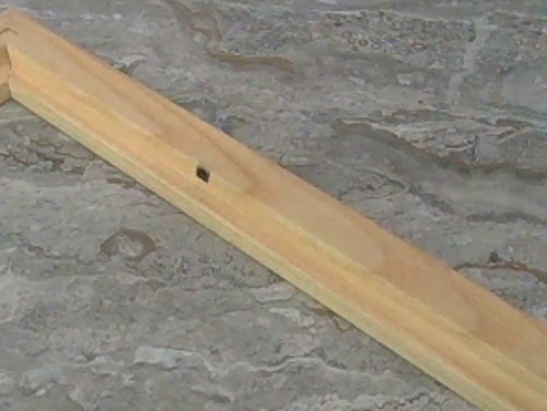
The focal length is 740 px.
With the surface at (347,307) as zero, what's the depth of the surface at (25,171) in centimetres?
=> Around 3.0 centimetres.
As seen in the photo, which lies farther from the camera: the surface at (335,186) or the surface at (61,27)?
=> The surface at (61,27).
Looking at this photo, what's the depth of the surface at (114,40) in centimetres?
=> Around 26.5 centimetres.
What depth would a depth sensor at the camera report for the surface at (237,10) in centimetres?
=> Around 28.3 centimetres.
